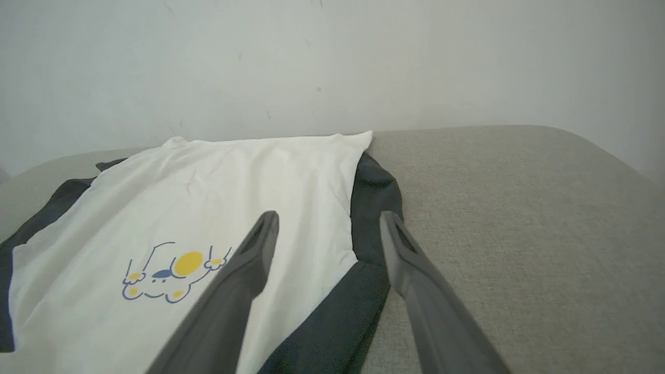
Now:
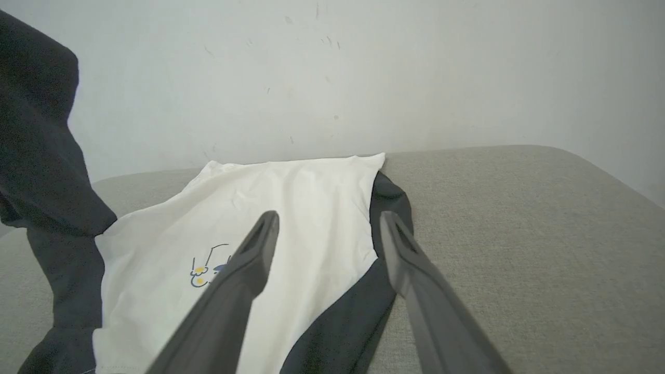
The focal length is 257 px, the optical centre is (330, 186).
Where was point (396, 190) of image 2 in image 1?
[384, 176]
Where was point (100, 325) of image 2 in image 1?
[11, 347]
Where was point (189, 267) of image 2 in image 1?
[123, 272]
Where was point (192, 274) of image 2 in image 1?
[125, 282]
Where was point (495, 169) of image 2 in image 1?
[497, 151]
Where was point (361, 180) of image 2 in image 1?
[343, 163]
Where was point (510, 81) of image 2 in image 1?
[513, 52]
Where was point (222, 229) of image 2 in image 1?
[170, 222]
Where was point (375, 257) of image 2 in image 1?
[354, 261]
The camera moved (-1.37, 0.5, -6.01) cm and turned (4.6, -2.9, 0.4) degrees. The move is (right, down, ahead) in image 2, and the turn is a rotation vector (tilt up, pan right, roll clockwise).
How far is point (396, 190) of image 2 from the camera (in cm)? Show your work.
Same point in image 1: (384, 176)
Lens distortion: small
With the camera's turn undone = (384, 176) rotated by (-4.6, 2.9, -0.4) degrees = (398, 196)
Parallax in y = 196 − 190 = 6 px, too small to triangulate
Depth by eye ≈ 31.6 cm
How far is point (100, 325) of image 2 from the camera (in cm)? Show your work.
Same point in image 1: (11, 347)
Lens distortion: too large to triangulate
Depth by eye ≈ 23.7 cm
